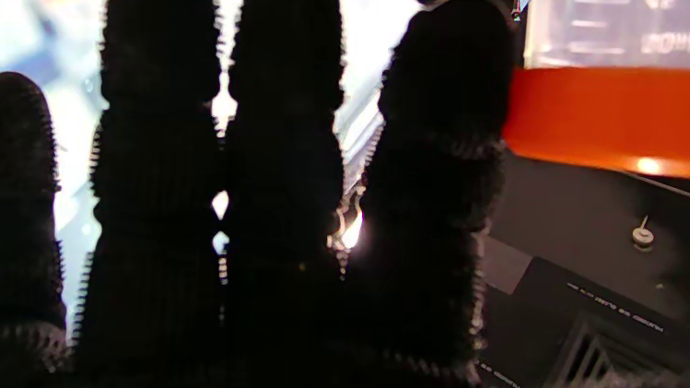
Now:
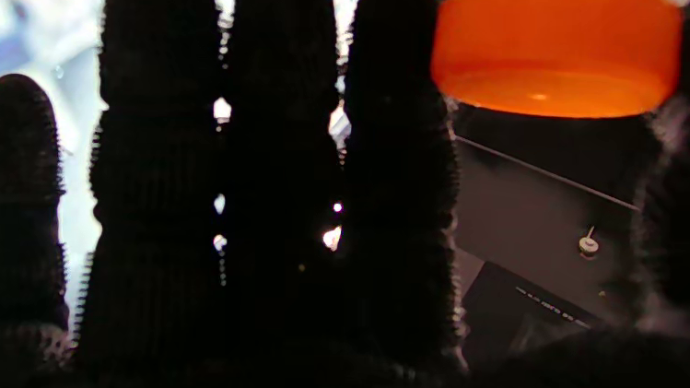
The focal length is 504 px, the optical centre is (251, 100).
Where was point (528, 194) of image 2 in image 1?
[575, 185]
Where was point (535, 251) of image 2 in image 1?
[586, 244]
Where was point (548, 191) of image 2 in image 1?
[597, 181]
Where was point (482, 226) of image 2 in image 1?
[527, 220]
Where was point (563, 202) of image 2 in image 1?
[613, 192]
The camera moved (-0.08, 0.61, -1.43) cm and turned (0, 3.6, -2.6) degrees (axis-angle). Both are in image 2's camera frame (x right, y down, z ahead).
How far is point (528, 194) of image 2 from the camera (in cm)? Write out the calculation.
Same point in image 1: (575, 185)
Lens distortion: small
Without the rotation = (575, 185) rotated by (0, -3.6, 2.6) degrees = (528, 195)
Shift in y = 195 − 194 = 1 px, too small to triangulate
Estimated depth ≈ 294.6 cm
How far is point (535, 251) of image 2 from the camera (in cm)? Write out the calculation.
Same point in image 1: (586, 244)
Lens distortion: small
Without the rotation = (586, 244) rotated by (0, -3.6, 2.6) degrees = (536, 252)
Shift in x = 536 − 535 = 1 px, too small to triangulate
Estimated depth ≈ 283.7 cm
